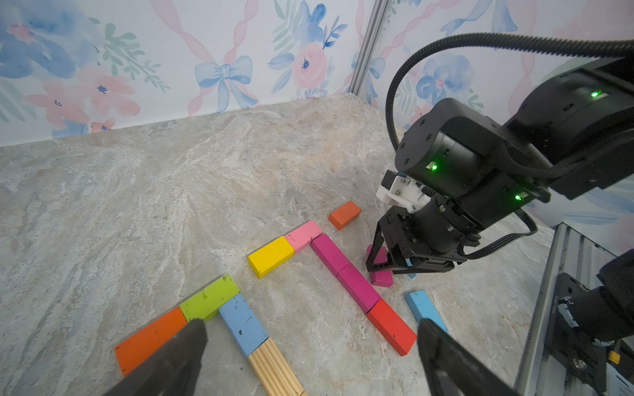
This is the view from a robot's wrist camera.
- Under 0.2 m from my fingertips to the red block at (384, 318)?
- No
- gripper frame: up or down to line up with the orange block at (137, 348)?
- For pointing at the orange block at (137, 348), the required vertical shift in the gripper's frame is down.
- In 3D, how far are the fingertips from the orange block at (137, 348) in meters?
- Roughly 0.230 m.
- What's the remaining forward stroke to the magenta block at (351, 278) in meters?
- 0.175 m in the pointing direction.
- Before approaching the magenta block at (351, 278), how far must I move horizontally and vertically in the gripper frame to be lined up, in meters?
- You'd move 0.055 m to the right and 0.148 m down.
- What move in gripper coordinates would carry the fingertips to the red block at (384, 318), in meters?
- The fingertips will meet the red block at (384, 318) after a gripper-frame move of 0.094 m to the right, 0.172 m down and 0.132 m forward.
